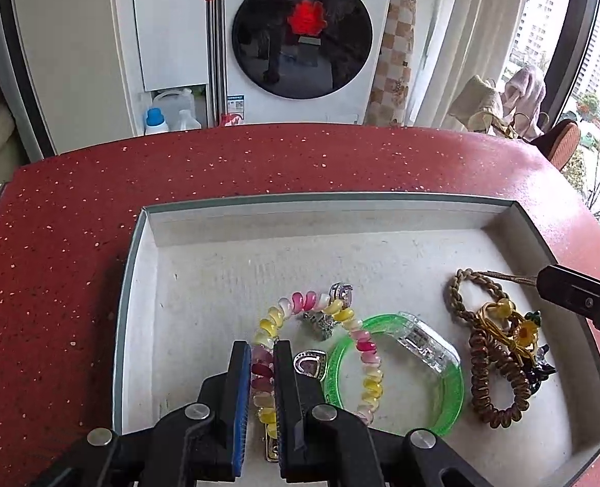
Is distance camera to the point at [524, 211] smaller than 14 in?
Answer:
yes
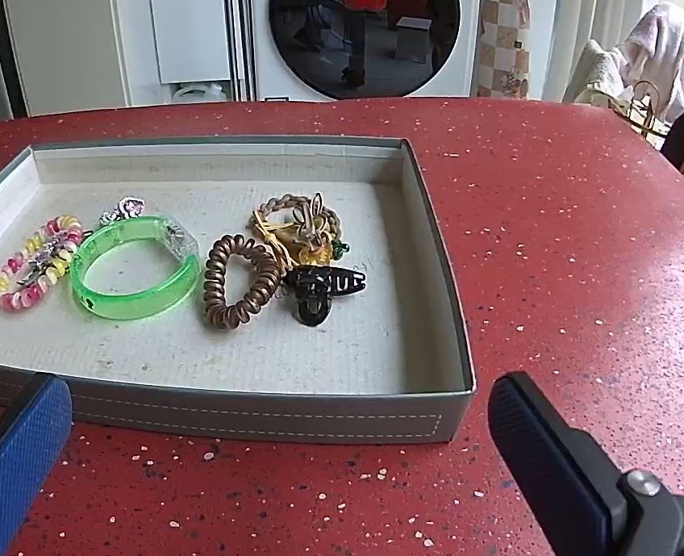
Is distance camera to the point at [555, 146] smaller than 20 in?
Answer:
yes
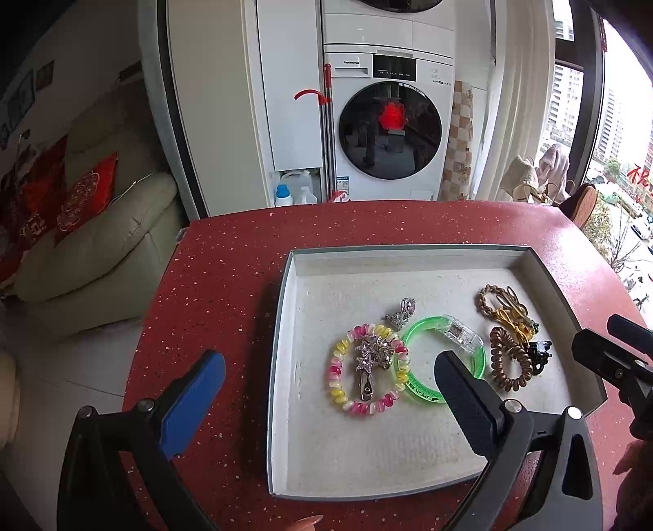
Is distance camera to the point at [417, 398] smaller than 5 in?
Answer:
no
